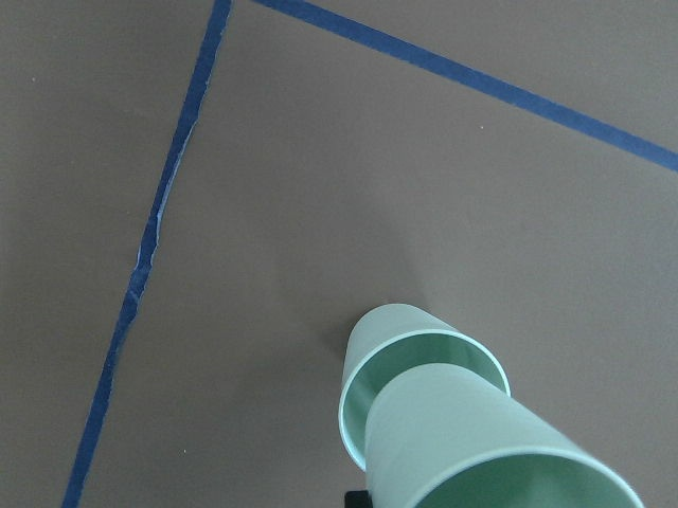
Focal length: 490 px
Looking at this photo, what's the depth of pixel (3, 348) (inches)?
11.1 inches.
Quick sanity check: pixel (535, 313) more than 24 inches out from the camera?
No.
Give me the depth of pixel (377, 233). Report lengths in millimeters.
283 millimeters.
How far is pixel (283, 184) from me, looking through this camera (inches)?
10.9 inches.
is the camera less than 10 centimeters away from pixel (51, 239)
No.
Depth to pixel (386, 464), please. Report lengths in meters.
0.159 meters.
